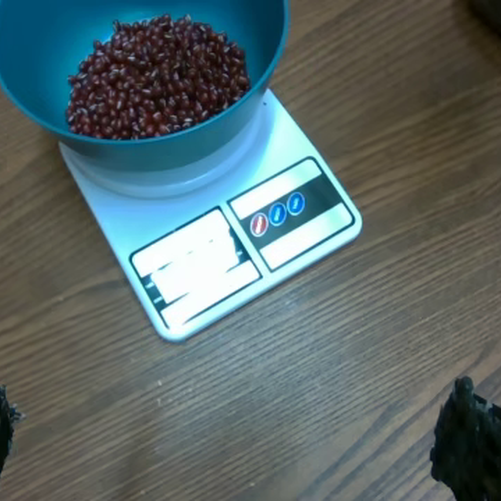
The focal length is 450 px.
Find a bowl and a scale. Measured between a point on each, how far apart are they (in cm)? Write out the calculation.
Bowl: at (45, 32), depth ≈ 28.4 cm
Scale: at (221, 223), depth ≈ 29.5 cm
Difference across the image ≈ 16.4 cm
Depth difference = 29.5 - 28.4 = 1.1 cm
Total distance = √(difference across the image² + depth difference²) = √(16.4² + 1.1²) = 16.4 cm
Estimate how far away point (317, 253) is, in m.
0.293
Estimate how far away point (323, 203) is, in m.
0.301
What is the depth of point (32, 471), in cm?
26.7
